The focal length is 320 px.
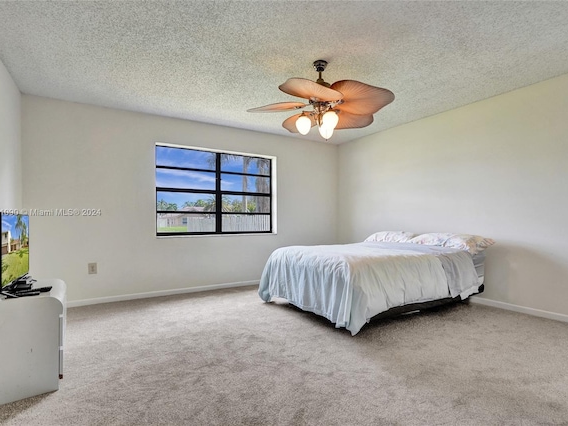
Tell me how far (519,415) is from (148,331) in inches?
105

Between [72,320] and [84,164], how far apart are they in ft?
5.65

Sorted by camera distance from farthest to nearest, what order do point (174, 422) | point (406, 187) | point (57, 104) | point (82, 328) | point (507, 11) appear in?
point (406, 187)
point (57, 104)
point (82, 328)
point (507, 11)
point (174, 422)

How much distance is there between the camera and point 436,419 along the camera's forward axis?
152cm

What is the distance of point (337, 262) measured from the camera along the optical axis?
2.78 m

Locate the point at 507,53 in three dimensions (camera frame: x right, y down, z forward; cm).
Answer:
(183, -131, 253)

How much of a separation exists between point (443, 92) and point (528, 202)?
4.76ft

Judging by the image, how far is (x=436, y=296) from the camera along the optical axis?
3.00m

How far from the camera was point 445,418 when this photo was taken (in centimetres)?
153

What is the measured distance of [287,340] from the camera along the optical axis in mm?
2539

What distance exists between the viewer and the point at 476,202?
365 centimetres

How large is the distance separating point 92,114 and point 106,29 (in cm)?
179

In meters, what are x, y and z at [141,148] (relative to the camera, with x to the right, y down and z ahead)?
(-1.79, -0.81, 4.03)

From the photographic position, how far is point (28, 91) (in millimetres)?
3375

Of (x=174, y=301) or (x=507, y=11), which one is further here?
(x=174, y=301)

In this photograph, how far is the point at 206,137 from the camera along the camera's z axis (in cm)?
445

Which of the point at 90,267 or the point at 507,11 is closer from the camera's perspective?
the point at 507,11

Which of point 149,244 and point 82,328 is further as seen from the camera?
point 149,244

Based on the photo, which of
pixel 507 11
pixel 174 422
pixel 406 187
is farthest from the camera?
pixel 406 187

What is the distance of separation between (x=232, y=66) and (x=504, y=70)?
2.47 meters

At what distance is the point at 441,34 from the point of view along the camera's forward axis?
228cm

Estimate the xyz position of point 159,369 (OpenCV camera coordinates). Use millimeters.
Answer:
(-810, 1021, 2088)

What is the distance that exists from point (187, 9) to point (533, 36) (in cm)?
247
